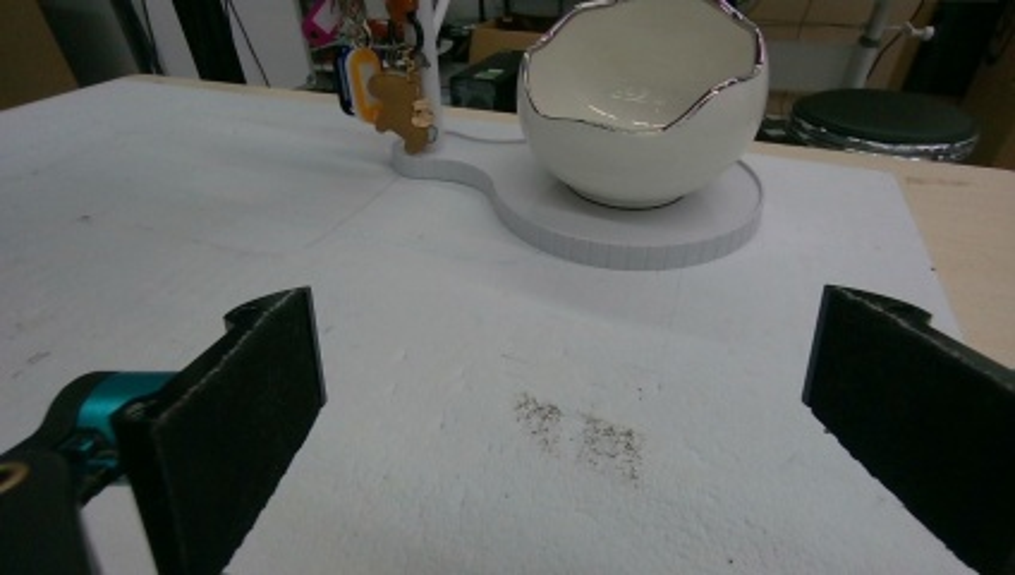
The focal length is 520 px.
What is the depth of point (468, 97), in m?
1.62
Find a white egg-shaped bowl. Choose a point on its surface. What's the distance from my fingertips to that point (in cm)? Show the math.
Where the fingertips would meet: at (547, 326), depth ≈ 11.2 cm
White egg-shaped bowl: at (642, 87), depth ≈ 33.2 cm
Ahead = object depth − fingertip depth = 33.2 − 11.2 = 22.0 cm
Right of the fingertips ≈ 7.9 cm
Down from the fingertips ≈ -13.7 cm
Distance = √(ahead² + right² + down²) = √(22.0² + 7.9² + (-13.7)²) = 27.1 cm
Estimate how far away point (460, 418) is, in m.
0.20
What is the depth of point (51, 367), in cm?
22.7
